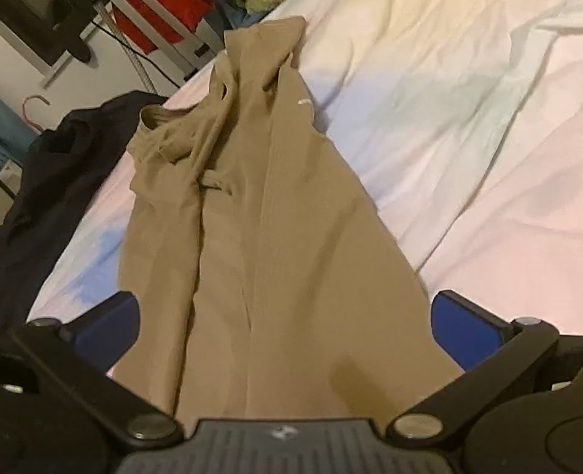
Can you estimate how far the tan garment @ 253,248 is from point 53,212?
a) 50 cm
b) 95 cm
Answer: a
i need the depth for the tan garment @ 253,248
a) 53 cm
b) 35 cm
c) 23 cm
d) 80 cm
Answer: b
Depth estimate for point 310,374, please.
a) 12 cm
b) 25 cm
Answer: b
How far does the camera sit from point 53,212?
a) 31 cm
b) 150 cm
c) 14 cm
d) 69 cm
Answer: d
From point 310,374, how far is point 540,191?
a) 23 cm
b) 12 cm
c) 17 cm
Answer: c
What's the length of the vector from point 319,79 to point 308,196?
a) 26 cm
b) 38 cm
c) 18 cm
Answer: c
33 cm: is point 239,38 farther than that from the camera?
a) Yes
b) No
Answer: a
